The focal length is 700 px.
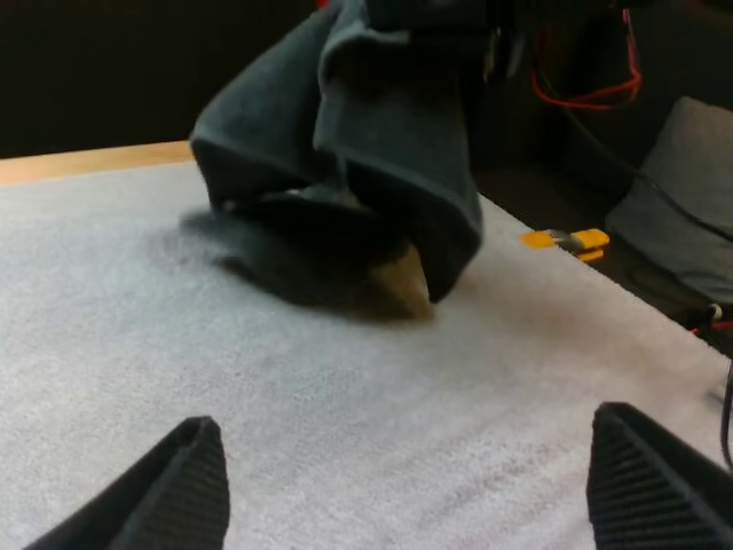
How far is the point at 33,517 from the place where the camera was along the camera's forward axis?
38.8cm

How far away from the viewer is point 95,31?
109.2cm

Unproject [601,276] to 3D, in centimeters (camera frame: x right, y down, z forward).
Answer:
(22.8, -1.1, 72.7)

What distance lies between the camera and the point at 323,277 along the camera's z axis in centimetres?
64.2

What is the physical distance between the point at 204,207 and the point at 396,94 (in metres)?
0.318

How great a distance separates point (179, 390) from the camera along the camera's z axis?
0.490m

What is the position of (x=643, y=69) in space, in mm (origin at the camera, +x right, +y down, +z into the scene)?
(499, -417, 1345)

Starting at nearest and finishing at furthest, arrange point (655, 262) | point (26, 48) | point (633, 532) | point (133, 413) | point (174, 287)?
point (633, 532) < point (133, 413) < point (174, 287) < point (26, 48) < point (655, 262)

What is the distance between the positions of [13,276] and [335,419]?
0.932ft

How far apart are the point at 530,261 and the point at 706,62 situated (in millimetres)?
760

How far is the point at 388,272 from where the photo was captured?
0.672m

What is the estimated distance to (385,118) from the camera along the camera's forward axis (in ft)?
1.498

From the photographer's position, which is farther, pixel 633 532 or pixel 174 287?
pixel 174 287

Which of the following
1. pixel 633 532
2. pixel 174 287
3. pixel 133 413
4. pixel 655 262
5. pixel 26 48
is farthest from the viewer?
pixel 655 262

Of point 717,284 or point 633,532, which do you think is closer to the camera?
point 633,532

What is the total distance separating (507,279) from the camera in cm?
69.5

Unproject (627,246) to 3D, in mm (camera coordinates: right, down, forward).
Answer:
(470, -78, 1344)

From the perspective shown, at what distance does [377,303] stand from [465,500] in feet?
0.727

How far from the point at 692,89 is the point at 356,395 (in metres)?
1.048

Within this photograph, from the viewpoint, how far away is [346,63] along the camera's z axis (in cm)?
45.1

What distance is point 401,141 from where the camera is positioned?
1.509 ft

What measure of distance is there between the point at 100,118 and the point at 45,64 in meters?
0.122

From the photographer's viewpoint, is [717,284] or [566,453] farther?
[717,284]
